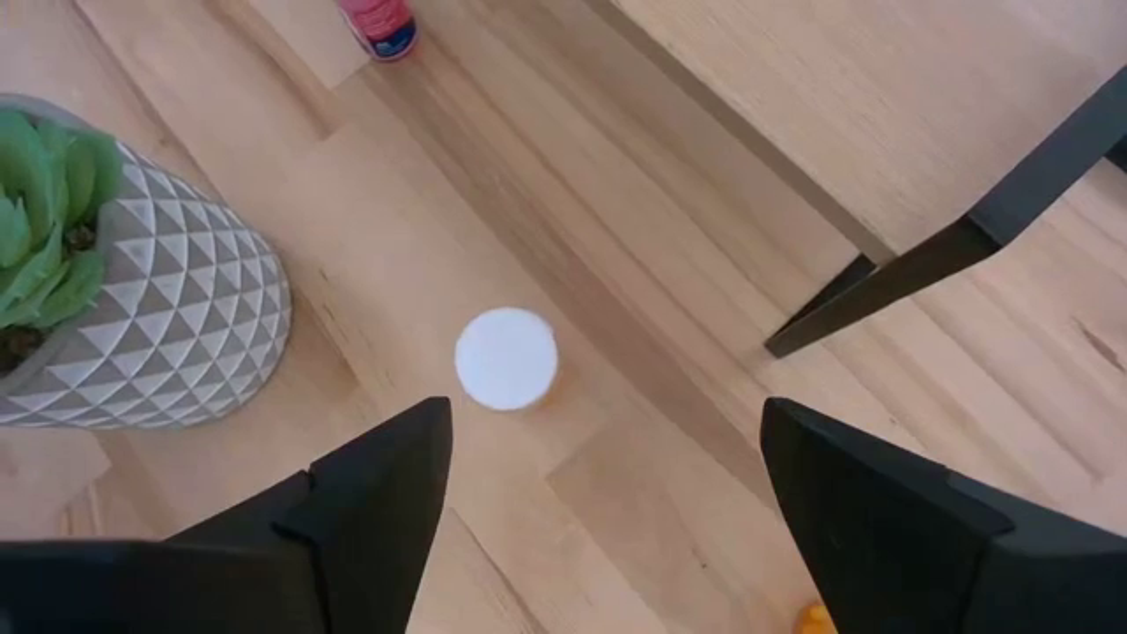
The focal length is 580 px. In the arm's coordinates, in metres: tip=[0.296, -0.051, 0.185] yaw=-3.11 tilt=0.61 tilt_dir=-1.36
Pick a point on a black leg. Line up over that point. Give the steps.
Black leg: at (867, 287)
Where the gripper would land: (628, 446)
Gap right in the picture ≈ 0.079 m
Gap up in the picture ≈ 0.046 m
Picture right, in the arm's axes = (cos(yaw), sin(yaw)) = (cos(-3.11), sin(-3.11)) = (-1.000, -0.032)
Picture up, in the arm's axes = (-sin(yaw), cos(yaw)) = (0.032, -1.000)
Move = gap right * picture right + gap up * picture up = 0.079 * (-1.000, -0.032) + 0.046 * (0.032, -1.000) = (-0.078, -0.049) m
Goal = tip + move = (0.296, -0.051) + (-0.078, -0.049) = (0.218, -0.100) m
Distance to move = sqrt((-0.078)^2 + (-0.049)^2) = 0.092 m
Lined up before moving (within 0.02 m)? 0.092 >= 0.02, so no
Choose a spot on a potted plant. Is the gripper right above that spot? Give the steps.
Potted plant: at (147, 289)
Where the gripper would land: (628, 446)
Gap right in the picture ≈ -0.185 m
Gap up in the picture ≈ 0.058 m
Picture right, in the arm's axes = (cos(yaw), sin(yaw)) = (cos(-3.11), sin(-3.11)) = (-1.000, -0.032)
Picture up, in the arm's axes = (-sin(yaw), cos(yaw)) = (0.032, -1.000)
Move = gap right * picture right + gap up * picture up = -0.185 * (-1.000, -0.032) + 0.058 * (0.032, -1.000) = (0.187, -0.052) m
Goal = tip + move = (0.296, -0.051) + (0.187, -0.052) = (0.483, -0.103) m
Distance to move = sqrt(0.187^2 + (-0.052)^2) = 0.194 m
Lined up (within 0.02 m)? 0.194 >= 0.02, so no
